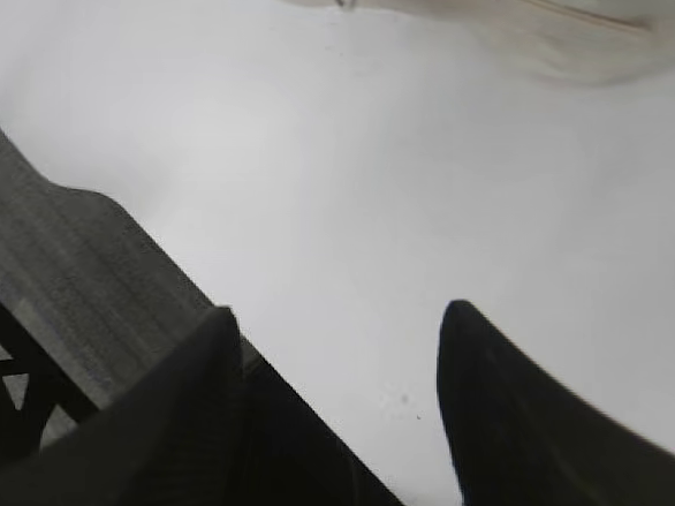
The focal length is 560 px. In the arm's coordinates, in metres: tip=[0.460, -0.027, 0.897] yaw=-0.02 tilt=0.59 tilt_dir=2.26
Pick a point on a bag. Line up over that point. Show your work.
Bag: at (528, 23)
Spot straight below the gripper: (459, 292)
Offset right in the image ≈ 0.029 m
Offset up in the image ≈ 0.112 m
Image right, in the arm's axes = (cos(yaw), sin(yaw)) = (cos(-0.02), sin(-0.02)) = (1.000, -0.020)
Image up, in the arm's axes = (-sin(yaw), cos(yaw)) = (0.020, 1.000)
Move = offset right × image right + offset up × image up = 0.029 × (1.000, -0.020) + 0.112 × (0.020, 1.000) = (0.031, 0.111) m
New position = tip + move = (0.460, -0.027) + (0.031, 0.111) = (0.491, 0.084) m
Distance to move = √(0.031² + 0.111²) = 0.115 m
Lined up before the move (within 0.02 m)? 0.115 ≥ 0.02, so no
